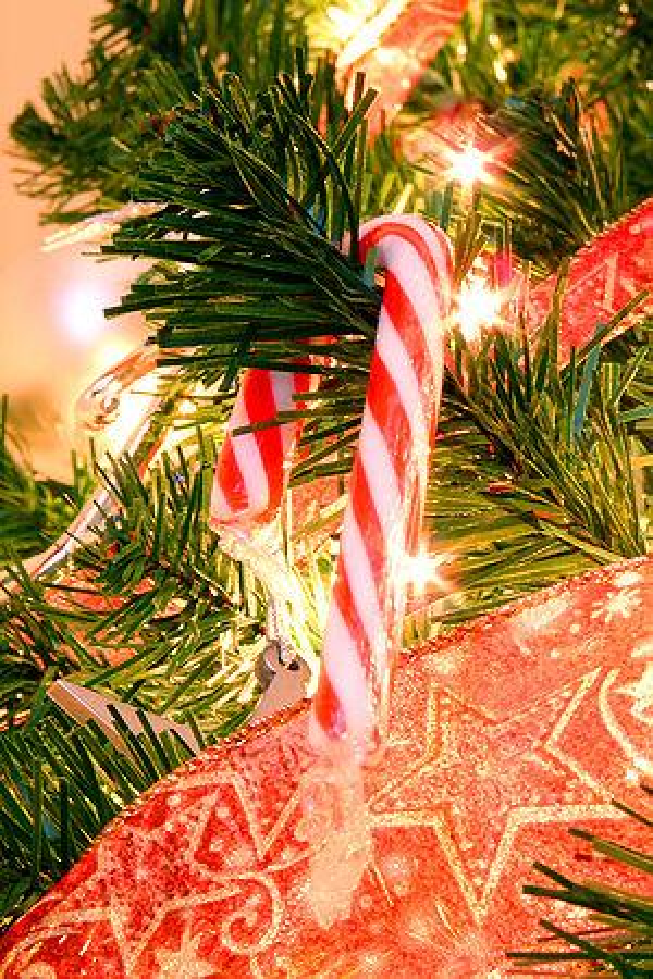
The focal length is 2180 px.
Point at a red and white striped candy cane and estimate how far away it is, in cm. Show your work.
Pixel: (386, 486)
Endpoints: (351, 751), (421, 220)
Apparent size = sqrt((421 - 351)^2 + (751 - 220)^2) = 536 px
Physical size: about 7.8 cm
Depth = focal length * physical size / apparent size = 2180 * 7.8 / 536 = 31.7 cm
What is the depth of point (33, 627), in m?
0.418
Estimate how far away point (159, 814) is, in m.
0.323
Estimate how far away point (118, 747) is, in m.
0.369
